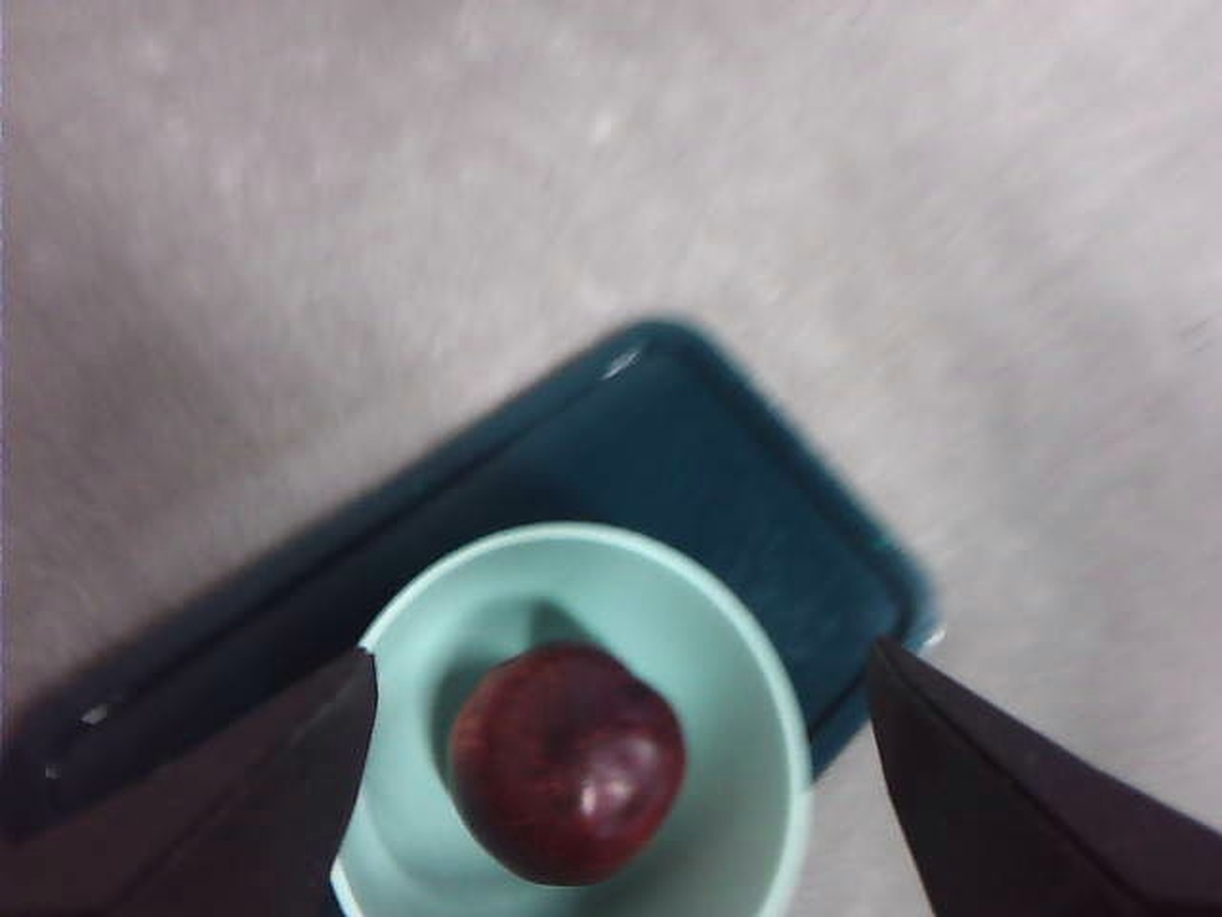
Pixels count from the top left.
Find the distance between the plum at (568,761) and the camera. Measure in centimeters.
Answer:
21.7 centimeters
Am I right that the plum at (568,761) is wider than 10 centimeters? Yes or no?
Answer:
No
